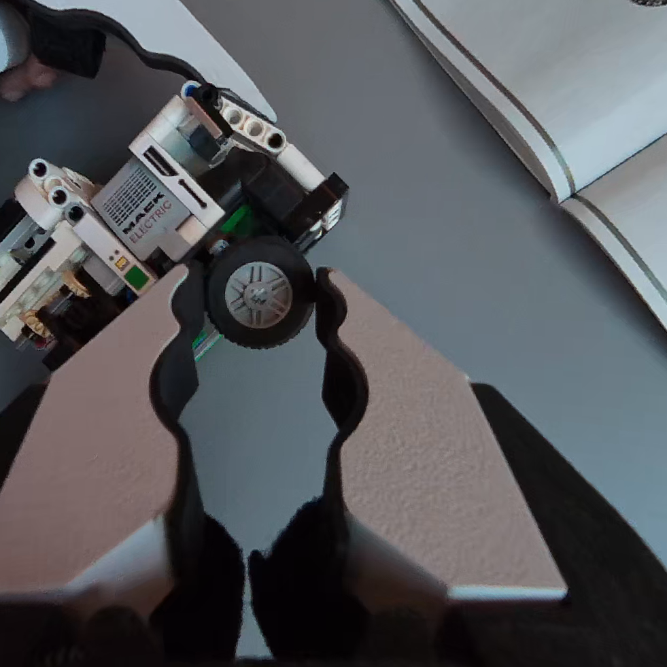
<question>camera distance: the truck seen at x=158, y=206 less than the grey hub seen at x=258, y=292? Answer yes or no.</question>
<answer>no</answer>
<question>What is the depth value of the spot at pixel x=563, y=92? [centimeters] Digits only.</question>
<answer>21.6</answer>
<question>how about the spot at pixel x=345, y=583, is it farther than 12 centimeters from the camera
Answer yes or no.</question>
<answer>no</answer>
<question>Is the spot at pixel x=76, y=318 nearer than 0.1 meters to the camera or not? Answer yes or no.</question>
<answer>no</answer>
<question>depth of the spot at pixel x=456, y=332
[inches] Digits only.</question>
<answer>9.5</answer>
